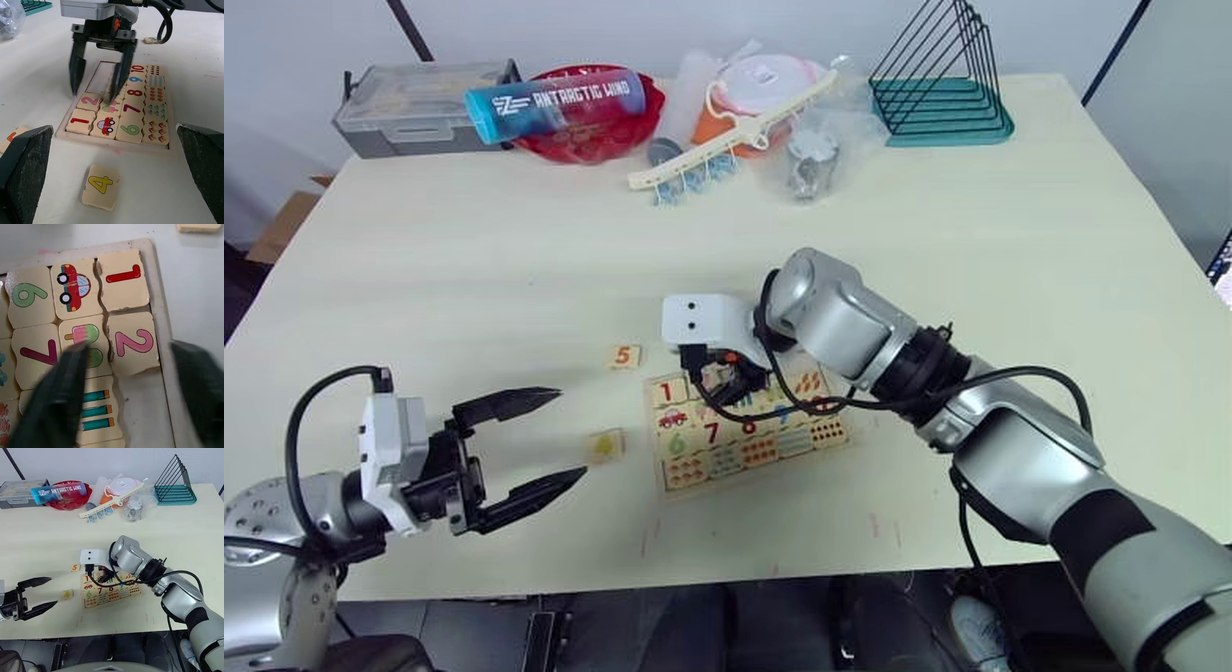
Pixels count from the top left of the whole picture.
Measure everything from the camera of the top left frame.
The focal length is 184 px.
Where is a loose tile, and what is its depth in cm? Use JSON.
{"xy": [101, 185], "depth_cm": 15.5}
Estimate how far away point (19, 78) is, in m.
0.29
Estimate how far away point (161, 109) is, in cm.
23.2
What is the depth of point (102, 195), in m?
0.15
